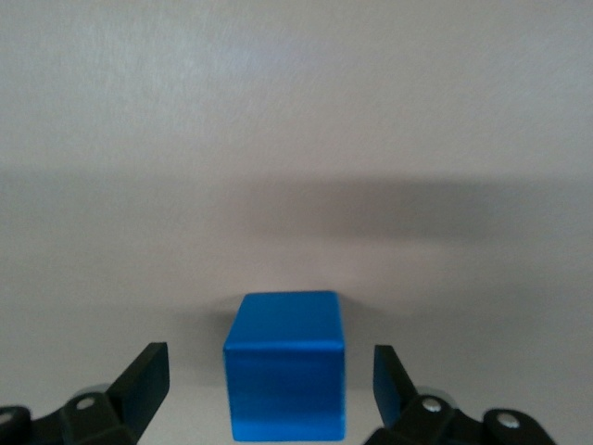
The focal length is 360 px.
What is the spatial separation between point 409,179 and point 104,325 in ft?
0.58

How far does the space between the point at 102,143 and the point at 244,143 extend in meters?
0.07

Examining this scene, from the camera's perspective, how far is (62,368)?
0.20 m

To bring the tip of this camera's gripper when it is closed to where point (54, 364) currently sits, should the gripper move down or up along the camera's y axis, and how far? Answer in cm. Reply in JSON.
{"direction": "down", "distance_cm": 2.0}

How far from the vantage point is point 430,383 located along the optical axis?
0.20 meters

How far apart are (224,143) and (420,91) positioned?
0.09 m

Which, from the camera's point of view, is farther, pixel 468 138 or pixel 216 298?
pixel 216 298

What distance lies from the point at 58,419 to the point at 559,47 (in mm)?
231

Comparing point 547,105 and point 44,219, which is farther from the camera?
point 44,219

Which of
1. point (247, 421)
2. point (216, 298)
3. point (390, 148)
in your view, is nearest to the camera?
point (247, 421)

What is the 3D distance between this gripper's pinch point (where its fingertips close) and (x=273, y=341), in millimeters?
26

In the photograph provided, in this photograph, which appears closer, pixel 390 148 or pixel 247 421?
pixel 247 421

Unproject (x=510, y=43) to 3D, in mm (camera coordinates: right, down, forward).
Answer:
(92, -79, 155)

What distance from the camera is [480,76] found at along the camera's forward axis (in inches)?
6.23

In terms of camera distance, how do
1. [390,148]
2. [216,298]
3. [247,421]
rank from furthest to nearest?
[216,298], [390,148], [247,421]

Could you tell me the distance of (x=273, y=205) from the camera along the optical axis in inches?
6.90

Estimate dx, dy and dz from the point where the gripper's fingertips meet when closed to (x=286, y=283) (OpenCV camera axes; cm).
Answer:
(0.5, -2.9, 2.1)

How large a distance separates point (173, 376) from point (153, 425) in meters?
0.04

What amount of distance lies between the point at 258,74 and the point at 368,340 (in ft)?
0.47

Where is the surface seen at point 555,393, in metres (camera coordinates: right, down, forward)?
(0.141, 0.093, 0.195)

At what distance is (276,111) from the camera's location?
165 millimetres

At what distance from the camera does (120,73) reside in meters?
0.16

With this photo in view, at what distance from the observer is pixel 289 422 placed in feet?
0.47

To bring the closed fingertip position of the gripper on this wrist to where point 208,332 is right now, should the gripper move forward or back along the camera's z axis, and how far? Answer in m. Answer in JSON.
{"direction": "forward", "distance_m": 0.029}

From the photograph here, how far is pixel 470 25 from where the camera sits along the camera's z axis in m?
0.15

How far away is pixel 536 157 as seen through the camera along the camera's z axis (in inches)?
6.52

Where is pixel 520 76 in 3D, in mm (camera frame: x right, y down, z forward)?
(98, -66, 158)
